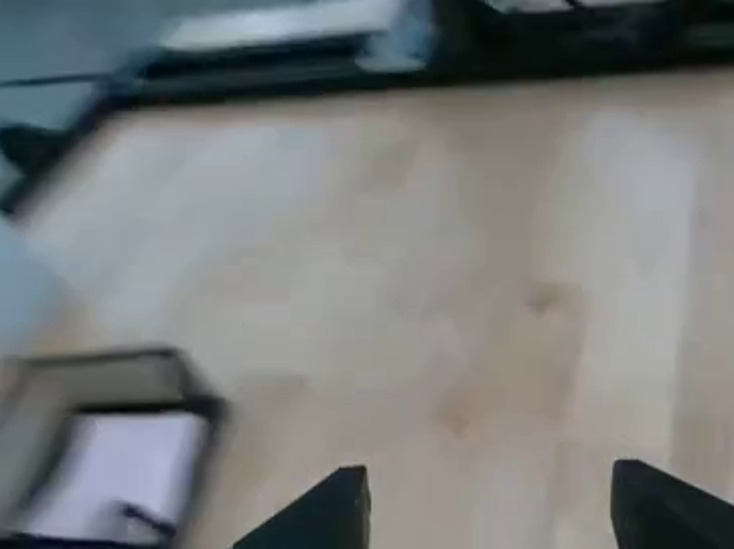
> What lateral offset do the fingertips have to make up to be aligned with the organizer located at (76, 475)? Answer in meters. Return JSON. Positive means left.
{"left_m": 0.200}
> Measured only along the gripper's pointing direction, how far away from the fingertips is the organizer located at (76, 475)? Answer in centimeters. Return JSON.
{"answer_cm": 21.5}
